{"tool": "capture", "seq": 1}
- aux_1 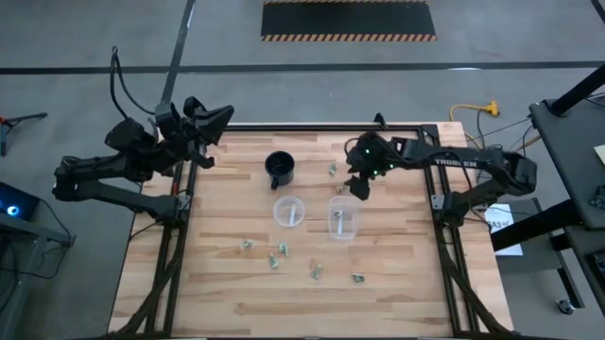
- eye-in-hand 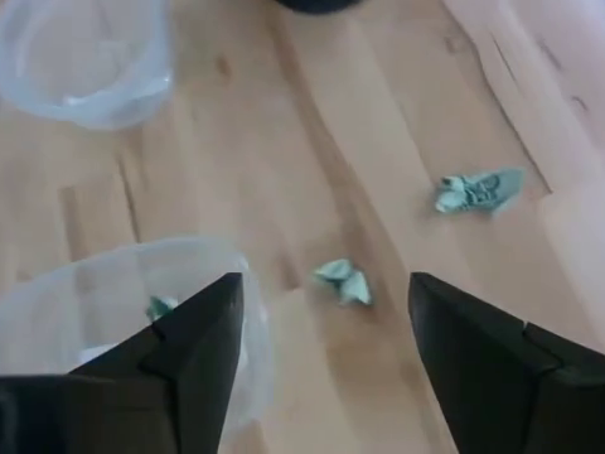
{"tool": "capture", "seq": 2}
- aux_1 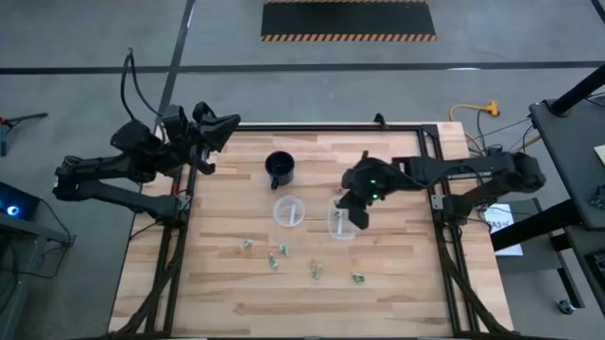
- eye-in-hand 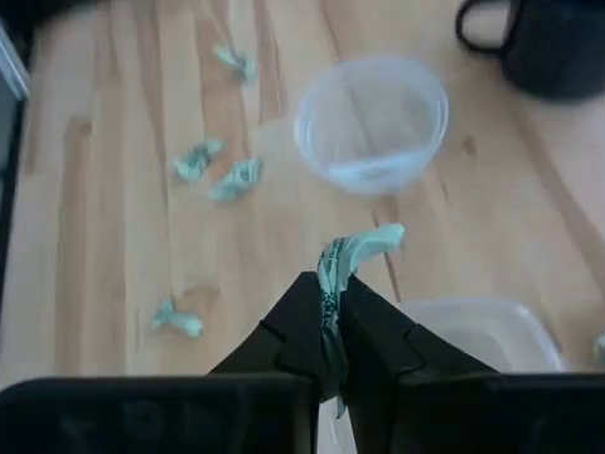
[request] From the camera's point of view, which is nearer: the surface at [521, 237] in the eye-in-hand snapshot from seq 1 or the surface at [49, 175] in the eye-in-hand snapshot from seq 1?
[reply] the surface at [521, 237] in the eye-in-hand snapshot from seq 1
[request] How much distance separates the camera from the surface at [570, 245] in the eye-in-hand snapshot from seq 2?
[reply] ~0.268 meters
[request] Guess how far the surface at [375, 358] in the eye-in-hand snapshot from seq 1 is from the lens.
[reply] ~0.214 meters
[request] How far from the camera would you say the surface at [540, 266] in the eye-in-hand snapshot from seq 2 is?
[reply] ~0.269 meters
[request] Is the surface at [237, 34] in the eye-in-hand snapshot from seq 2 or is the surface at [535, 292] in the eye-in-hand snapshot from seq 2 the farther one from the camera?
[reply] the surface at [237, 34] in the eye-in-hand snapshot from seq 2
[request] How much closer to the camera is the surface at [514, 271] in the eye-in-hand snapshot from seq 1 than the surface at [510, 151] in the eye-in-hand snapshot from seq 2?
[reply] 0.087 meters
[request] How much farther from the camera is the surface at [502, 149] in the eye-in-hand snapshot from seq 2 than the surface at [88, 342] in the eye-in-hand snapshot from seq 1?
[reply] 0.067 meters
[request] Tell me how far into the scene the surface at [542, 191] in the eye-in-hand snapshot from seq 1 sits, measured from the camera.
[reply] ~0.223 meters
